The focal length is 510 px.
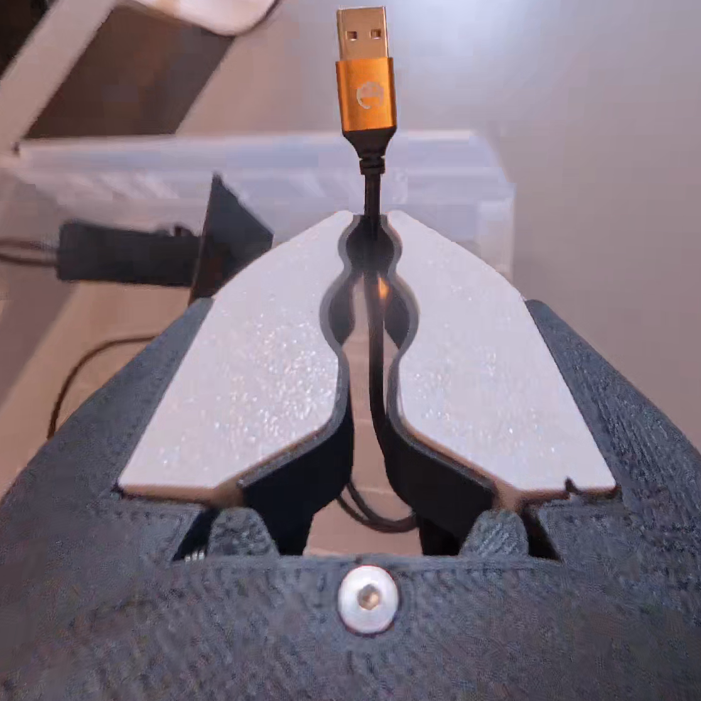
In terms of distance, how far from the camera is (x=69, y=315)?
0.37 meters

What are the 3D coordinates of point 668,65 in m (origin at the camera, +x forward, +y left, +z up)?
(0.268, -0.191, 0.172)

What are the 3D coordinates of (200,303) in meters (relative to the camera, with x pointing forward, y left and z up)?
(0.096, 0.028, 0.010)

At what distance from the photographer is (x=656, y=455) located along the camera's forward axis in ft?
0.23

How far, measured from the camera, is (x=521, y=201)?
28.7cm

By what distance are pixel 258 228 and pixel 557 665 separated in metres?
0.28

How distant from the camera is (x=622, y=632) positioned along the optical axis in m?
0.05

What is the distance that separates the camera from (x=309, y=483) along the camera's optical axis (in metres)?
0.08

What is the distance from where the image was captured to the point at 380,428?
0.547ft

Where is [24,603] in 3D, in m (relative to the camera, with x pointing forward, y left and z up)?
(0.060, 0.034, -0.025)

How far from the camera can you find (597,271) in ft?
0.89

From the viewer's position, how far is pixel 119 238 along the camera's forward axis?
0.28 metres

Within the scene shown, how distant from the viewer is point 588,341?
271 millimetres
